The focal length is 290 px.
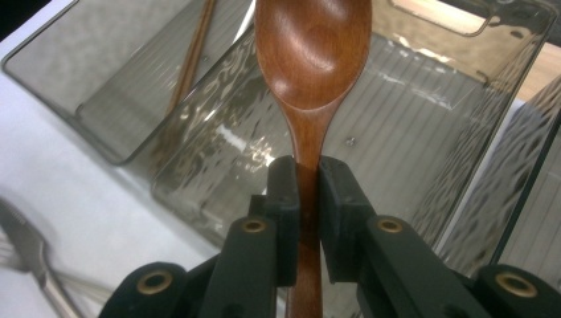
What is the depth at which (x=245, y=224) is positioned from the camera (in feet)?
0.23

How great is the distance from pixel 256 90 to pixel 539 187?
0.821 ft

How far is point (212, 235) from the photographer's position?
239 millimetres

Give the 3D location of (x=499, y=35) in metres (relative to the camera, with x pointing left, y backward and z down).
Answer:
(-0.180, -0.234, -0.102)

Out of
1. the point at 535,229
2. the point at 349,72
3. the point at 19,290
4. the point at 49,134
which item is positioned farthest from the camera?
the point at 49,134

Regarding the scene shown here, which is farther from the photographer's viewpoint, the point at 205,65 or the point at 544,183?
the point at 205,65

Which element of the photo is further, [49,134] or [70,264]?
[49,134]

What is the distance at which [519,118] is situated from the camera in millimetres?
232

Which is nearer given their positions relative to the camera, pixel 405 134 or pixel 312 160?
pixel 312 160

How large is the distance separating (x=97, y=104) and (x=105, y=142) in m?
0.05

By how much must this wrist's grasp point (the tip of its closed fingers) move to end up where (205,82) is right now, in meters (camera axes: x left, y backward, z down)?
(0.062, -0.092, -0.061)

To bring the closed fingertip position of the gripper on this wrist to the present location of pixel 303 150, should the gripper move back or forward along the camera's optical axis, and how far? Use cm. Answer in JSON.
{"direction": "back", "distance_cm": 2.6}

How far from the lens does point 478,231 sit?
18.0 centimetres

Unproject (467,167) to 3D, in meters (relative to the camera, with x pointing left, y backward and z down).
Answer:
(-0.116, -0.177, 0.005)

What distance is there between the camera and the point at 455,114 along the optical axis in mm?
256

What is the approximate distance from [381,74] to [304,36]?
222mm

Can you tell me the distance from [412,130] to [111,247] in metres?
0.28

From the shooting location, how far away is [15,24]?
35.5 cm

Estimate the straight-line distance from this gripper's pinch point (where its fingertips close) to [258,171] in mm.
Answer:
145

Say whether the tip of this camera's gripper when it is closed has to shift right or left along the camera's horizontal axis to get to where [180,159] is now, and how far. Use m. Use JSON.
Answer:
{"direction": "left", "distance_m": 0.074}

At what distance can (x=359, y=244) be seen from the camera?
71 mm

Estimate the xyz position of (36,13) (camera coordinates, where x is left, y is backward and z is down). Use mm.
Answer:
(303, -356, -180)

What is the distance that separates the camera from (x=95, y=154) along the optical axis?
0.910ft

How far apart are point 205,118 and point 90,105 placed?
157mm

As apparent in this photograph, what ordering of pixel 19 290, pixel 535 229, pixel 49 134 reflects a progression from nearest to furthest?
pixel 535 229 → pixel 19 290 → pixel 49 134

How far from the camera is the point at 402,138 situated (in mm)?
253

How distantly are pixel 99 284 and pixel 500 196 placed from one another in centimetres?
30.1
